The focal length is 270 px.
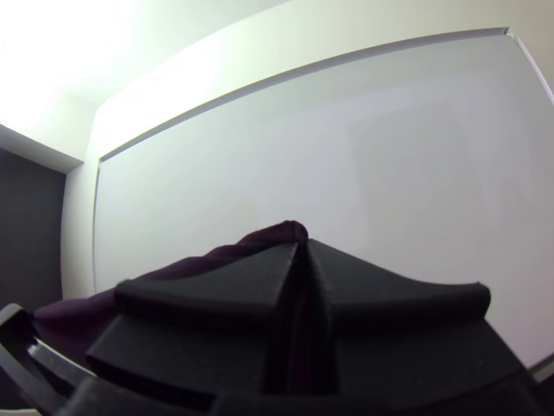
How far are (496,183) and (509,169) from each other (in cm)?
6.0

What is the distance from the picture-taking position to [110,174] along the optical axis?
1012 millimetres

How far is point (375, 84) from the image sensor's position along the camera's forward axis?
0.620 metres

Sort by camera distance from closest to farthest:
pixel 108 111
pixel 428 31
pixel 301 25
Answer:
1. pixel 428 31
2. pixel 301 25
3. pixel 108 111

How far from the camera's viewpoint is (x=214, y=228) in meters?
0.734

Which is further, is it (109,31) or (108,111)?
(108,111)

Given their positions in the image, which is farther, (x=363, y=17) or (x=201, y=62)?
(x=201, y=62)

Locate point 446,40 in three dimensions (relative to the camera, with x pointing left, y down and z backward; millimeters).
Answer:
(-502, -493, -551)

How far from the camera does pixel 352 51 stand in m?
0.645

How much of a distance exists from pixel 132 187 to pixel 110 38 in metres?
0.721

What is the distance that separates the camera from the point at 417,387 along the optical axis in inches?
1.07

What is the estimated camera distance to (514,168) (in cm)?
45.1

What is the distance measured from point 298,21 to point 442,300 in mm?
947

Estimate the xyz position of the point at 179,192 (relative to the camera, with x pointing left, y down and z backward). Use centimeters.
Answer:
(31.3, -4.2, -81.0)

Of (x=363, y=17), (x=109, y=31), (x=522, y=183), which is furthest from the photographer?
(x=109, y=31)

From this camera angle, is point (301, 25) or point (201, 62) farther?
point (201, 62)

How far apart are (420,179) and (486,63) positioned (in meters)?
0.440

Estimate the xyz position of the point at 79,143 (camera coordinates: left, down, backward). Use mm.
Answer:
(1105, -307, -1129)

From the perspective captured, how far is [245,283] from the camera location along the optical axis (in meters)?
0.057

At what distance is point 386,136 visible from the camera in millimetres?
591

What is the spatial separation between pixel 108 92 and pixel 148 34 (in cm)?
44.0

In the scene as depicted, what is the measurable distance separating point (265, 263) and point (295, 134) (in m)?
0.648

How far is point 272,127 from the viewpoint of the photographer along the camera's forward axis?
0.715 m
